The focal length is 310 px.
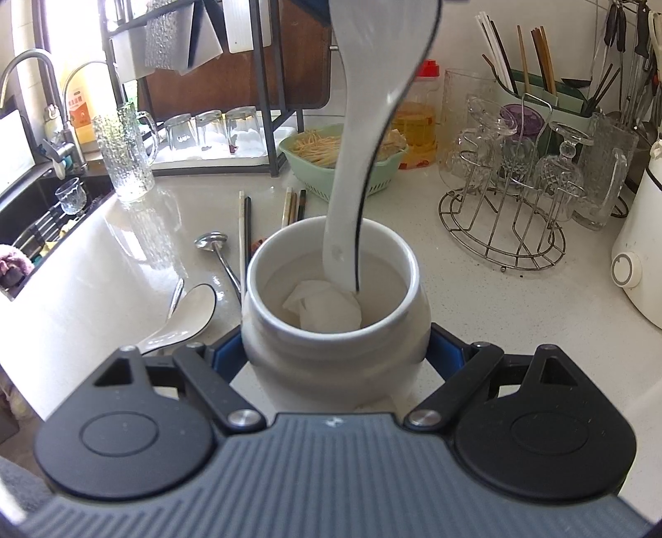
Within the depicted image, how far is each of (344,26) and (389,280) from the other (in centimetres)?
9.8

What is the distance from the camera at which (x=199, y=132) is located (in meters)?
0.464

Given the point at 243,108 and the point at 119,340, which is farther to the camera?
the point at 243,108

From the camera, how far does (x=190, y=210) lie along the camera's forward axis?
0.385m

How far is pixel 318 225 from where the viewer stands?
0.403ft

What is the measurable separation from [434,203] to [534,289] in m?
0.168

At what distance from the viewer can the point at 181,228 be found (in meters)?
0.354

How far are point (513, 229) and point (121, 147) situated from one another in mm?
578

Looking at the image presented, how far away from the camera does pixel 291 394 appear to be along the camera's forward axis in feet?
0.317

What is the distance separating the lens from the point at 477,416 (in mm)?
52

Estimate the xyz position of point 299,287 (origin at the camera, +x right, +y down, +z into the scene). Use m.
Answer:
(-0.013, 0.008, 0.127)

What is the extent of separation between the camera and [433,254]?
0.298 meters

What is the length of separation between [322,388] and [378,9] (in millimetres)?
121

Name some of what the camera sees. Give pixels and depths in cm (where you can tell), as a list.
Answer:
- crumpled white paper [323, 306]: 12.1 cm
- metal ladle [213, 244]: 31.6 cm
- white jar [331, 331]
- white spoon [356, 165]: 9.6 cm
- counter [103, 269]: 30.6 cm

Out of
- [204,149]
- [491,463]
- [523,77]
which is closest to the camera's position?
[491,463]

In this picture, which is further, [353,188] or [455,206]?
[455,206]

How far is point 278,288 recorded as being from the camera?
4.80 inches

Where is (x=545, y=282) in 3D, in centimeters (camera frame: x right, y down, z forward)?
(22.3, 1.7, 26.1)
